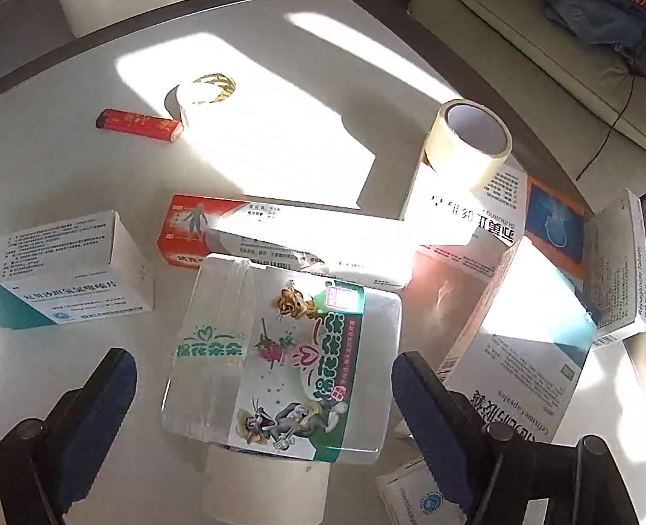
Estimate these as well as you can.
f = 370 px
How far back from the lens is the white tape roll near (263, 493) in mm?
113 millimeters.
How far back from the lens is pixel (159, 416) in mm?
168 millimeters.
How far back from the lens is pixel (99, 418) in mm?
74 millimeters.
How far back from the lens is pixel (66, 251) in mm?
138 millimeters.
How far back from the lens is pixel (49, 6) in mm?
1409 millimeters.
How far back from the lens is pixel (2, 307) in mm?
144 millimeters.
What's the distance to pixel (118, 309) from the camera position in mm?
180 millimeters.
